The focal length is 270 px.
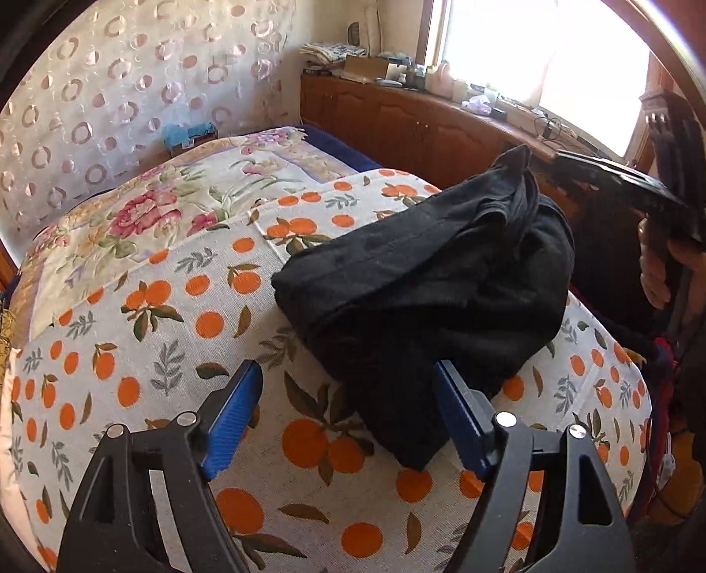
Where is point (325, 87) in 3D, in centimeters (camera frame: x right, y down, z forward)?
(-15.2, -134.6, 136.1)

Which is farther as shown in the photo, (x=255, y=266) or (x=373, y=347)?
(x=255, y=266)

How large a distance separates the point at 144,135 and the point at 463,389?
1881 mm

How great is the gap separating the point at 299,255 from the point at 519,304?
143 millimetres

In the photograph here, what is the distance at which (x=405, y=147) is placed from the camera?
1.242 m

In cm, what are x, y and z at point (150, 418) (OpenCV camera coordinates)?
(-11.4, 6.9, 11.4)

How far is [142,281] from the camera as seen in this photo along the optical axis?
6.73 inches

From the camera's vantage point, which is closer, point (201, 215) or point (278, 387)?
point (278, 387)

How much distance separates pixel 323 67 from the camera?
4.254 feet

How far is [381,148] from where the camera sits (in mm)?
1358

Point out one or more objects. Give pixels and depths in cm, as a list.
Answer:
- black garment [424,273]: 15.3 cm
- orange-print cloth [146,335]: 14.5 cm

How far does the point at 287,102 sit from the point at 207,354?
199.7cm

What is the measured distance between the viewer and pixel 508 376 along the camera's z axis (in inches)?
5.48

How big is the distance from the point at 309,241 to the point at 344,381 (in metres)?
0.120

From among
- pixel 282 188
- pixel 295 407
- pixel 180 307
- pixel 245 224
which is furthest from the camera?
pixel 282 188

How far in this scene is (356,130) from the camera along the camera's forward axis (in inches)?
55.21

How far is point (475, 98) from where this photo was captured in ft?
3.086

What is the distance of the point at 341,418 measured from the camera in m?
0.133
